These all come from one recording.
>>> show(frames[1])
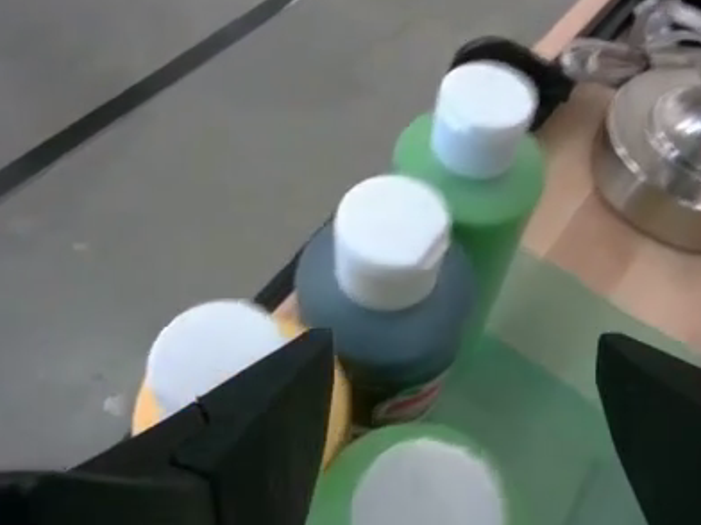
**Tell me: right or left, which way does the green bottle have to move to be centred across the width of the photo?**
left

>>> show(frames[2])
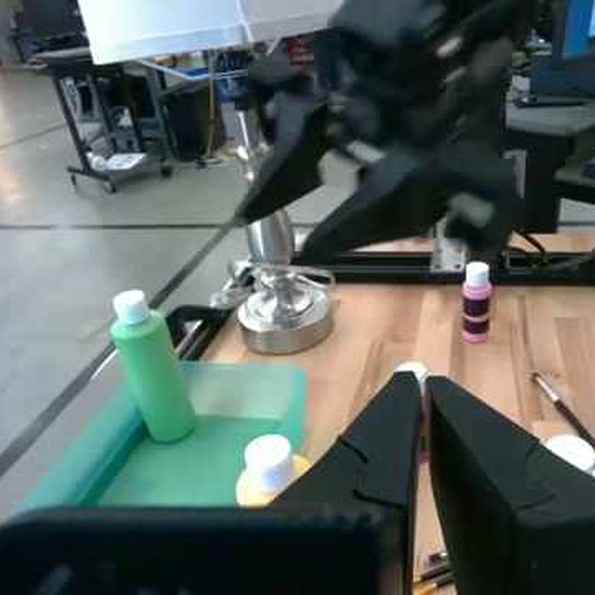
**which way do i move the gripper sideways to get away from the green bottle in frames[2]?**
right

